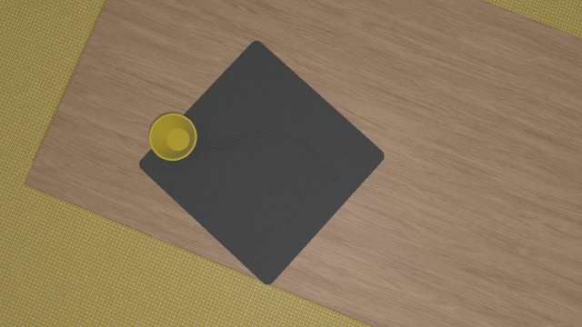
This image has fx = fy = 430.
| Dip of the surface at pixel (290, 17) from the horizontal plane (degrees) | 0 deg |
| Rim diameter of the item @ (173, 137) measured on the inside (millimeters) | 96mm |
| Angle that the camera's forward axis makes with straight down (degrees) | 4 deg |
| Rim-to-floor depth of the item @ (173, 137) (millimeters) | 42mm |
